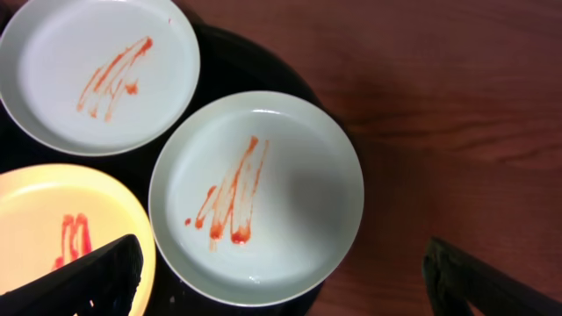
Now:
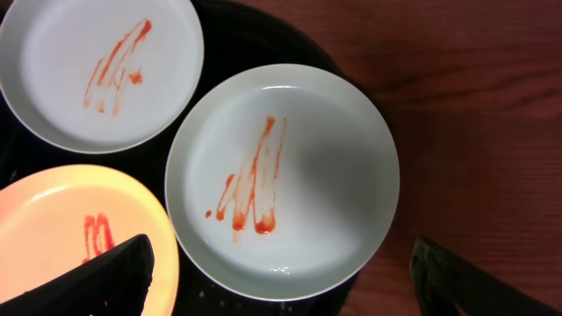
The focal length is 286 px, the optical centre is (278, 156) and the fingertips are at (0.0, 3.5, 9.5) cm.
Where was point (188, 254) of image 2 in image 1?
[165, 259]
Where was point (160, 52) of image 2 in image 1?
[157, 68]
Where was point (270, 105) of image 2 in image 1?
[255, 127]
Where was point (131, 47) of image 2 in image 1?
[130, 61]
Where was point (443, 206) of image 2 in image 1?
[401, 231]
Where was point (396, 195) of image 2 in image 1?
[359, 218]
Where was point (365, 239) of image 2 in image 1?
[329, 254]
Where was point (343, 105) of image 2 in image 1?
[320, 134]
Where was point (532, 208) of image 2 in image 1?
[474, 237]
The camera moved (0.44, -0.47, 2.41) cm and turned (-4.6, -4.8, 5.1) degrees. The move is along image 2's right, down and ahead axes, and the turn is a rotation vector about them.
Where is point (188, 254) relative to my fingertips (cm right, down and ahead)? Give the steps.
In image 1: (165, 259)
Lens distortion: small
Without the rotation = (165, 259) rotated by (4.6, 4.8, -5.1) degrees = (202, 239)
Parallax in y = 239 - 254 = -15 px
Pixels from centre = 239 - 156 = 83 px
Depth = (focal length × move down - pixels from centre × move ahead) / parallax = (286 × (-0.47) - 83 × 2.41) / (-15) = (-134.42 - 200.03) / (-15) = -334.45 / (-15) = 22.3 cm
Right of the camera = (x - centre x) × depth / focal length = (188 - 278) × 22.3 / 286 = -7.0 cm
Down from the camera = (y - centre y) × depth / focal length = (254 - 156) × 22.3 / 286 = 7.6 cm
Offset = (right, down, depth) - fingertips = (-7.0, 7.6, 22.3) - (0.0, 3.5, 9.5) = (-7.0, 4.1, 12.8) cm
Would closing now pinch that exact spot? no
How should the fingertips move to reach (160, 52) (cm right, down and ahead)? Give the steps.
In image 1: (157, 68)
Lens distortion: small, but there's too little parallax to triangulate reliably
Depth ≈ 26.9 cm
Right of the camera ≈ -11.2 cm
Down from the camera ≈ -9.9 cm
Offset = (right, down, depth) - fingertips = (-11.2, -9.9, 26.9) - (0.0, 3.5, 9.5) = (-11.2, -13.4, 17.4) cm
Would closing now pinch that exact spot? no
